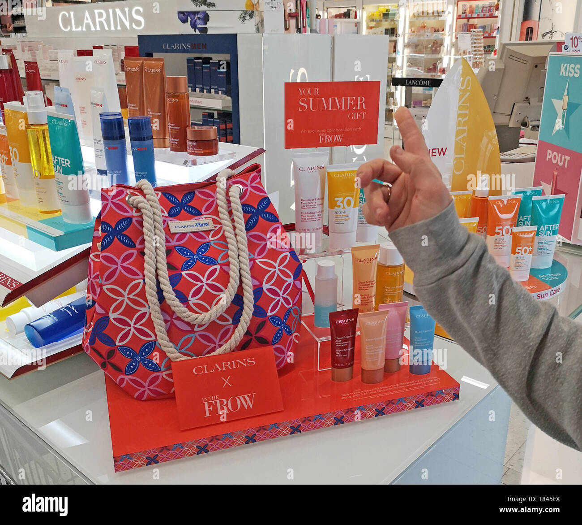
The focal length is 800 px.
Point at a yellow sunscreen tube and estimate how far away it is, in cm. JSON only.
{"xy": [20, 152], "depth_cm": 116.4}
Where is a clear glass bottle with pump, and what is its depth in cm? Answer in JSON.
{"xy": [40, 153], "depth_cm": 113.8}
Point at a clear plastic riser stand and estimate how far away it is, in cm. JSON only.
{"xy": [341, 295], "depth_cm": 128.5}
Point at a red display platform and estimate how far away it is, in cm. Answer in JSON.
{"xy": [297, 415], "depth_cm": 102.6}
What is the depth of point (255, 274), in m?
1.058
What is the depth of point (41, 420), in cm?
106.3
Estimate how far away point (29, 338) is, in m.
1.157
